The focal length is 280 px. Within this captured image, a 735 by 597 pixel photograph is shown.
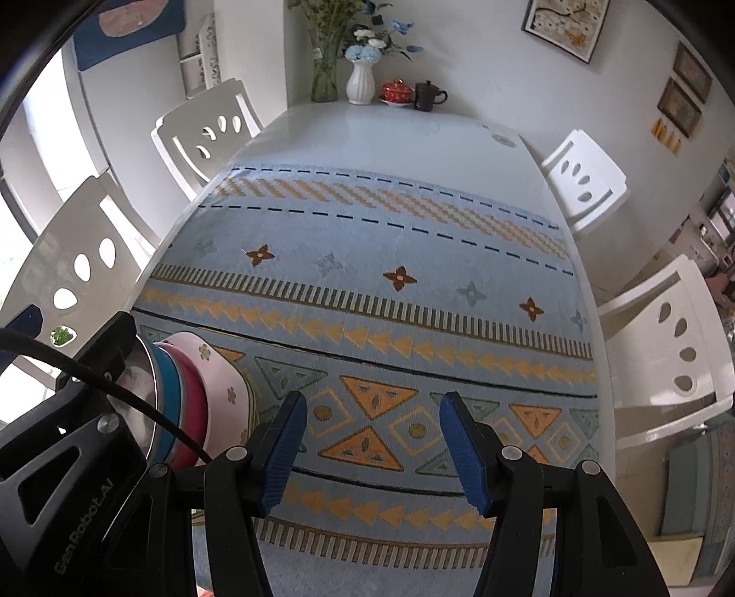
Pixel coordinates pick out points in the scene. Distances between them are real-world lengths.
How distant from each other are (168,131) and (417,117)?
2.291 ft

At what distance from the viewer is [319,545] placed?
216 millimetres

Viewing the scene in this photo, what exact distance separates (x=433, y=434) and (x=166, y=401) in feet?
0.827

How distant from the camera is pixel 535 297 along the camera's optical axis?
1.255ft

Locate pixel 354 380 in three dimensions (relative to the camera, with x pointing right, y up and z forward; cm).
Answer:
(-1.8, -5.8, 30.4)

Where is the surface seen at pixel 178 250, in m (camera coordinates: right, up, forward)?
(-0.317, 0.124, 0.374)

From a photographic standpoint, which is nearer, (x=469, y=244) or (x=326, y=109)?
(x=469, y=244)

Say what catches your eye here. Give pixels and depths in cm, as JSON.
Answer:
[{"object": "patterned blue mat", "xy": [368, 299], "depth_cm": 35.4}, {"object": "desk", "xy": [414, 138], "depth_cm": 60.3}]

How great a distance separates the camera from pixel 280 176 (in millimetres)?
475

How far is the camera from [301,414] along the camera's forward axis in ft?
0.371

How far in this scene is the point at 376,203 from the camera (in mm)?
449

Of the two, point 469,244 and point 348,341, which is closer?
point 348,341

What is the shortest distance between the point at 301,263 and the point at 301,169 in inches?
10.25

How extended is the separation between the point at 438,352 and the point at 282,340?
18.3 cm

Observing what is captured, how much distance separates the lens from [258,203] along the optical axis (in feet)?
1.416

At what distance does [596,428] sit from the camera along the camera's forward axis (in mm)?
286

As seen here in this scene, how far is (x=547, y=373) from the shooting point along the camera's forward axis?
32.4cm

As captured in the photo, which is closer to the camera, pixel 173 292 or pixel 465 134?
pixel 173 292
